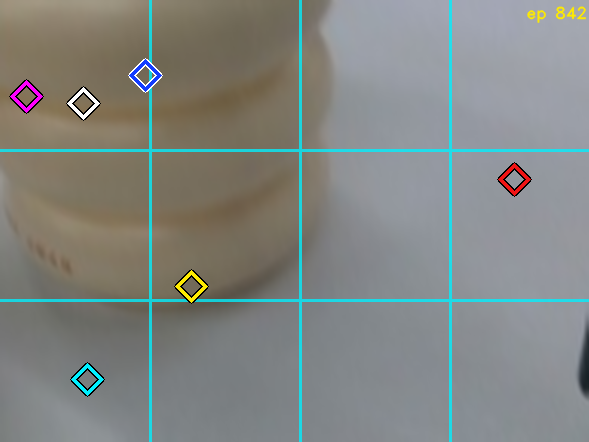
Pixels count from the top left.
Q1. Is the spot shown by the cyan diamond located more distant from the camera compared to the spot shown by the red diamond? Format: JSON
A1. {"estimate": false}

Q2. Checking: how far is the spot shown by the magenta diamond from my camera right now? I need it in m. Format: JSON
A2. {"estimate_m": 0.146}

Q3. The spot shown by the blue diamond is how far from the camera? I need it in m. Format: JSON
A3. {"estimate_m": 0.138}

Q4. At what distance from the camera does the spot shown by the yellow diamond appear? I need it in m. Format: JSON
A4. {"estimate_m": 0.179}

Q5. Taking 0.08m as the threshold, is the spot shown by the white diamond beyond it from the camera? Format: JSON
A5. {"estimate": true}

